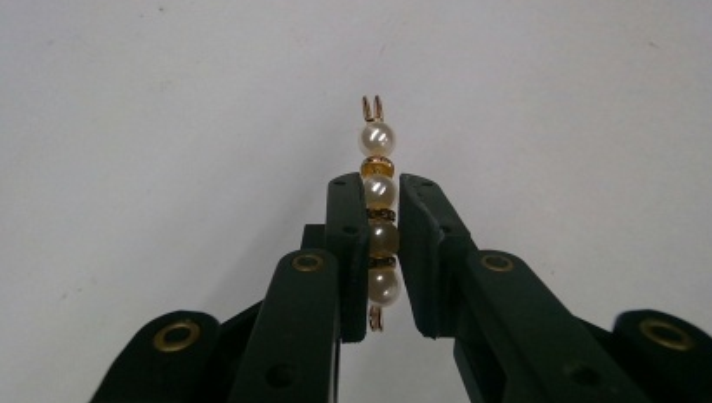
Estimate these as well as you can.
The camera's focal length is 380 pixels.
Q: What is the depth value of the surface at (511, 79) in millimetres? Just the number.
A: 203
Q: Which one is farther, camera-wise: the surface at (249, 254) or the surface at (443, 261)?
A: surface at (249, 254)
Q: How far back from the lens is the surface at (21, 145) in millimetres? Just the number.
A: 187
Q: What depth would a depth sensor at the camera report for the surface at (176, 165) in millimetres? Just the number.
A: 185
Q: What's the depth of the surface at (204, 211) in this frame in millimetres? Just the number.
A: 179
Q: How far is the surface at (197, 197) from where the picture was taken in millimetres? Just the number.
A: 180
